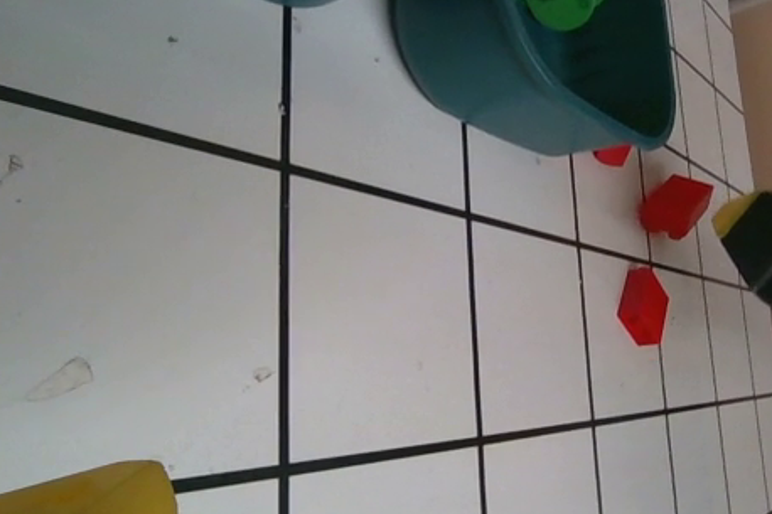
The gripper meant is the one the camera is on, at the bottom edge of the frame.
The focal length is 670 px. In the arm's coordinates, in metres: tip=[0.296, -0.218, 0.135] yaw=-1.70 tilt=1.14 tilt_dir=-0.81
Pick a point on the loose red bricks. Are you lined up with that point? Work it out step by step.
Loose red bricks: at (644, 304)
Where the gripper would land, going straight down: (89, 484)
Error right in the image ≈ 0.298 m
Error up in the image ≈ 0.103 m
Image right, in the arm's axes = (cos(yaw), sin(yaw)) = (cos(-1.70), sin(-1.70)) = (-0.129, -0.992)
Image up, in the arm's axes = (-sin(yaw), cos(yaw)) = (0.992, -0.129)
Move = error right * image right + error up * image up = 0.298 * (-0.129, -0.992) + 0.103 * (0.992, -0.129) = (0.064, -0.309) m
New position = tip + move = (0.296, -0.218) + (0.064, -0.309) = (0.360, -0.527) m
Distance to move = sqrt(0.064^2 + (-0.309)^2) = 0.316 m
Lined up (within 0.02 m)? 0.316 >= 0.02, so no
